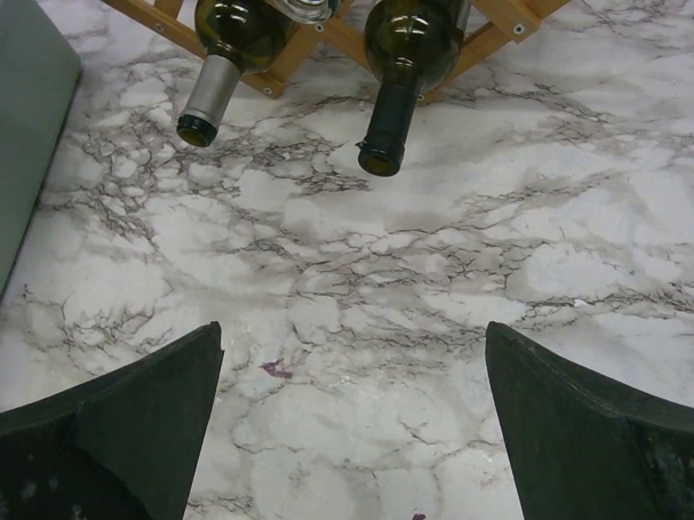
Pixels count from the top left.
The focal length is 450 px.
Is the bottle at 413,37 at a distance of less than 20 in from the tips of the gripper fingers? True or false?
true
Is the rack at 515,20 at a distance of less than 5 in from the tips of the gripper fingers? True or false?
false
